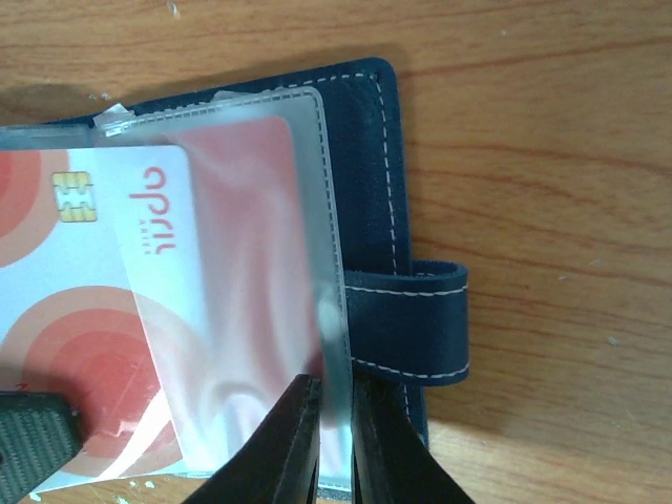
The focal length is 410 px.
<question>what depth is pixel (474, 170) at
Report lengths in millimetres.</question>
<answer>~81mm</answer>
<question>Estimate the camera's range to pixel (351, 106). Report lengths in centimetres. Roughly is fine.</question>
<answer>~8cm</answer>
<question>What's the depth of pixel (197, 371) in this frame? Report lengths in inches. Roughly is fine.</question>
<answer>~4in</answer>
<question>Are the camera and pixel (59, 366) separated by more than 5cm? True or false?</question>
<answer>true</answer>
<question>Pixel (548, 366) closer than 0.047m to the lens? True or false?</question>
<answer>false</answer>
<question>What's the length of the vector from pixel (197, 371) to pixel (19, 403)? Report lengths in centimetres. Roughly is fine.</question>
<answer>~4cm</answer>
